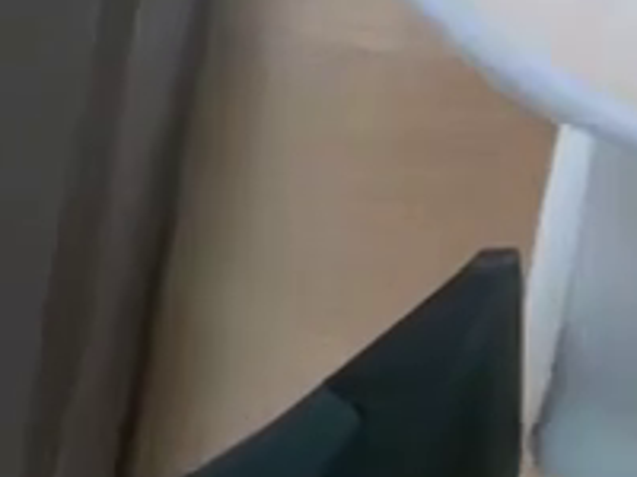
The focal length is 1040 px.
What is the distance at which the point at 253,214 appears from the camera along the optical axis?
6.61 inches

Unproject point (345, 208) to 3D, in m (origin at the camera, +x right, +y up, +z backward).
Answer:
(0.005, 0.005, -0.167)

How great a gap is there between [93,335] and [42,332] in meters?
0.01

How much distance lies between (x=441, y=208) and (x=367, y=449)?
0.10 meters

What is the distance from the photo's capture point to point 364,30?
0.540 ft

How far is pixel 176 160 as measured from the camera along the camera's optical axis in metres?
0.16

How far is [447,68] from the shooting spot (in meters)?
0.16

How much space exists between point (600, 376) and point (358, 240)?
0.240 feet

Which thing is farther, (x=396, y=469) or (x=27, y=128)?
(x=27, y=128)

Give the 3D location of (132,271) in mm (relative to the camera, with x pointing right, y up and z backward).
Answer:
(-26, -4, -159)

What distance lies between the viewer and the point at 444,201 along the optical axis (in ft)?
0.54

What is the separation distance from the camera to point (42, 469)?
0.531 ft

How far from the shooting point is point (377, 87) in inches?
6.51

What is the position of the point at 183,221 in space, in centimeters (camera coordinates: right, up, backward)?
(-1.9, 0.3, -16.1)

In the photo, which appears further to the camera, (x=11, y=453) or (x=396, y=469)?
(x=11, y=453)

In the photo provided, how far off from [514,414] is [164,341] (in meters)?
0.08

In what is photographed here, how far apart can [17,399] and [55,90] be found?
4.7cm

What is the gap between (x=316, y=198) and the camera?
16.8 centimetres

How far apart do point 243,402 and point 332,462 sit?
0.11 m

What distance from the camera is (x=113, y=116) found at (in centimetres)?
15.5
